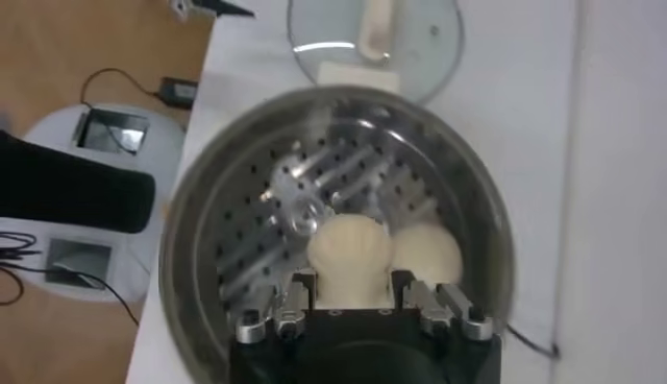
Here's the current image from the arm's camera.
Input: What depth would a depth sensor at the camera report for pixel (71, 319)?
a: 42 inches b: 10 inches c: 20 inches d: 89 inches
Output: a
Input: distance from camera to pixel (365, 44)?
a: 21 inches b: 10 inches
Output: a
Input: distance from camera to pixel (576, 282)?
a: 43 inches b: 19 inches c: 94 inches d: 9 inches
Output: b
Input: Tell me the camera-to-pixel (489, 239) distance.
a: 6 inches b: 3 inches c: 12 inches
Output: c
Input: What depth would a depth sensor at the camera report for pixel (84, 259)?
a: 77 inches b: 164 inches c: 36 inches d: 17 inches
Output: c
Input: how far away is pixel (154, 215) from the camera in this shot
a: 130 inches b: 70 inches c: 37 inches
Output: c
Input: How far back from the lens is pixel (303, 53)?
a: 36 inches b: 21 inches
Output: b
